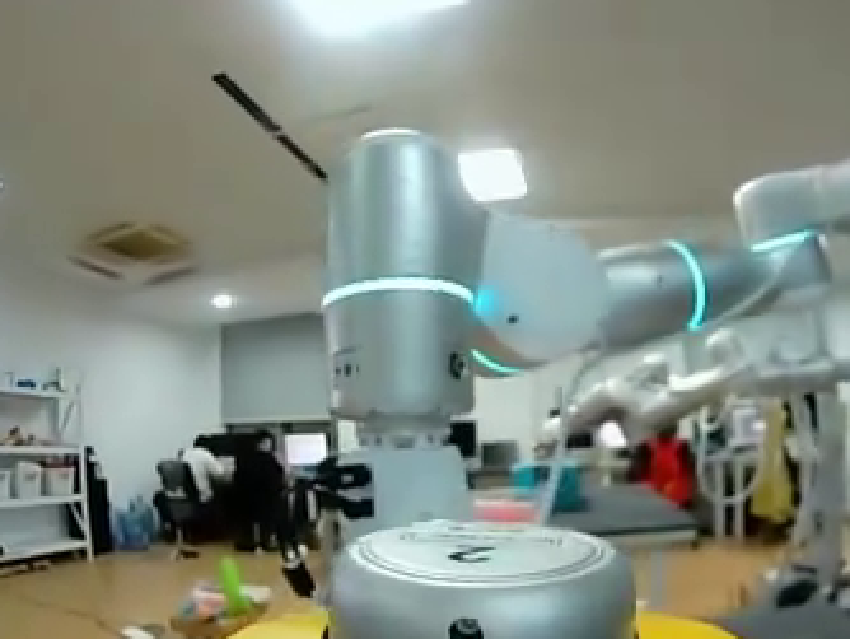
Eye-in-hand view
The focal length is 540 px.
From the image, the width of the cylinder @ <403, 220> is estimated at 0.09 m.
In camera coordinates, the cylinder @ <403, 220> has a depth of 0.32 m.
